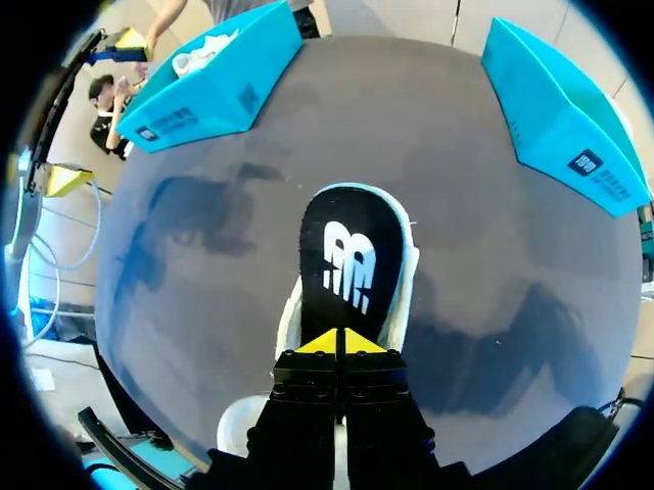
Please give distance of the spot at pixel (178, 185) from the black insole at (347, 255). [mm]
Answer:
Approx. 364 millimeters.
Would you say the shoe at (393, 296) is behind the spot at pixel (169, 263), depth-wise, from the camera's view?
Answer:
No.
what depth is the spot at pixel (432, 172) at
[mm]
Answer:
Approx. 227 millimeters.
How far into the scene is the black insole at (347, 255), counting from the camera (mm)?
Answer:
Approx. 113 millimeters.
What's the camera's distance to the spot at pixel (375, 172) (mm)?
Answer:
Approx. 237 millimeters.
